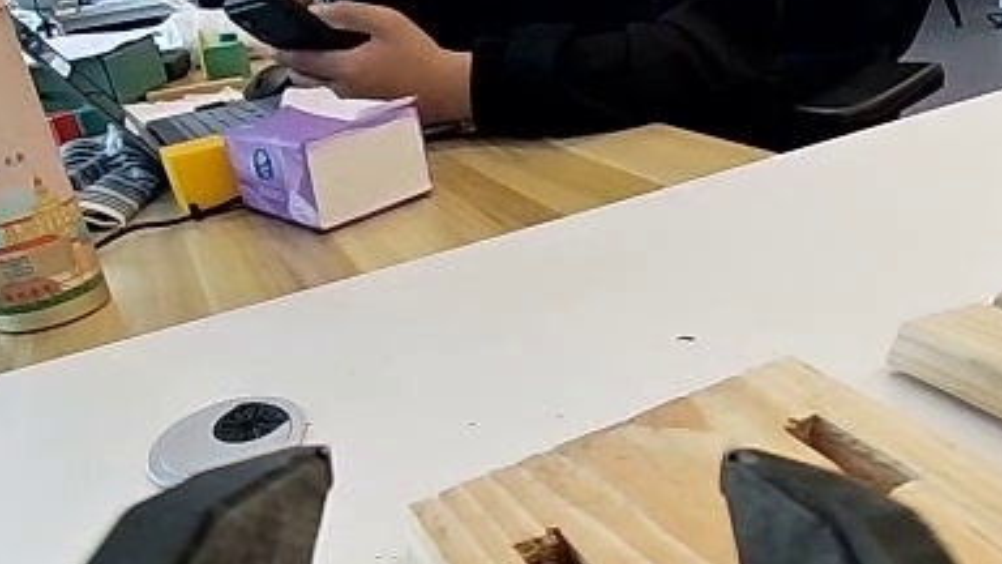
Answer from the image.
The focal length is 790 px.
Does the tissue box at (314, 171) fit in 20 cm of space side to side?

yes

Can u tell how long the tissue box at (314, 171) is

My estimate is 13.8 cm.

So how far away from us is the tissue box at (314, 171) in this picture?

I'd say 51.3 cm.

